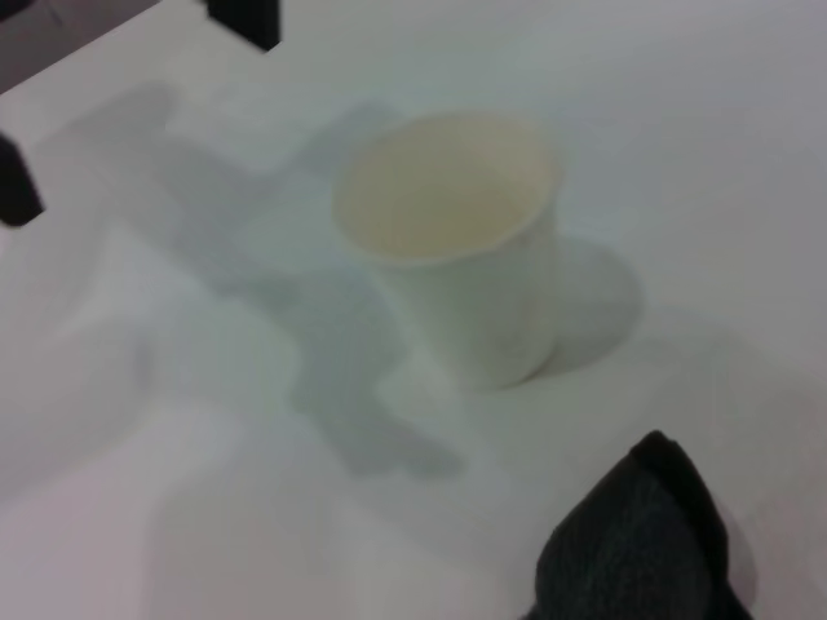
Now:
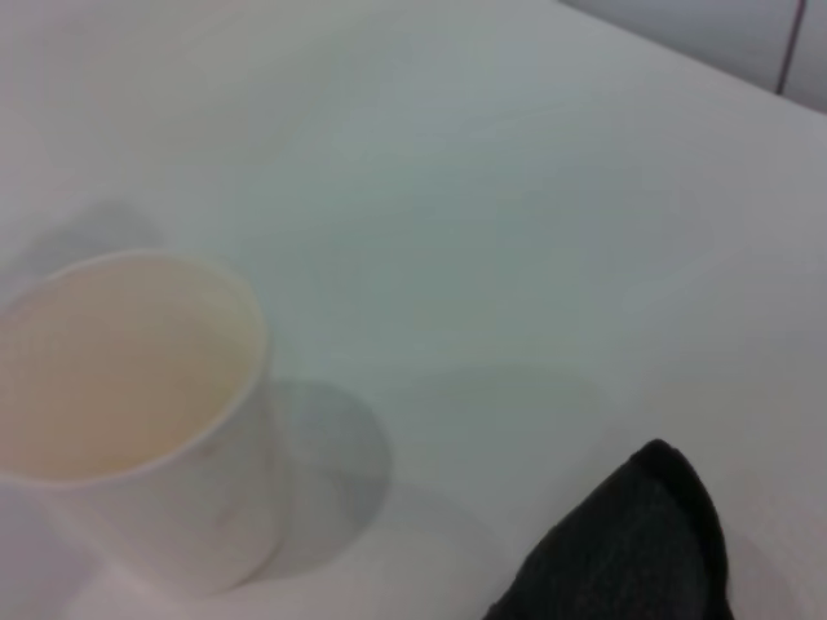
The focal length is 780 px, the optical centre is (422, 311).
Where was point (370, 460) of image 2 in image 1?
[604, 291]
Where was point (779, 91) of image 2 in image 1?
out of view
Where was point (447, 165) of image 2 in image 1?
[651, 49]
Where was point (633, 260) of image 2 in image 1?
out of view
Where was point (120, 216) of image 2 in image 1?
[362, 118]
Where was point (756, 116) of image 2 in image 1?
out of view
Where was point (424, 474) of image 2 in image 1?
[655, 300]
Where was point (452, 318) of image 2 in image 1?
[669, 176]
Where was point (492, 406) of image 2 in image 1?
[714, 244]
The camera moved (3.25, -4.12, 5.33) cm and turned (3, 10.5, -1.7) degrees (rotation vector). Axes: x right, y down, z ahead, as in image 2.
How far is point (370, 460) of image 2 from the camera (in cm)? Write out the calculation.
Match in image 1: (604, 291)
Lens distortion: small
Corrected for the turn = (604, 291) rotated by (-3, -10.5, 1.7) degrees = (458, 335)
Shift in y = 335 - 460 = -125 px
Pixels from centre = 335 - 311 = 24 px
Depth = (focal length × move down - pixels from centre × move ahead) / shift = (780 × (-4.12) - 24 × 5.33) / (-125) = (-3213.6 - 127.92) / (-125) = -3341.52 / (-125) = 26.7 cm
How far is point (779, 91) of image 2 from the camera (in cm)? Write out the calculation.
Match in image 1: out of view, so can't triangulate
Estimated depth ≈ 39.6 cm
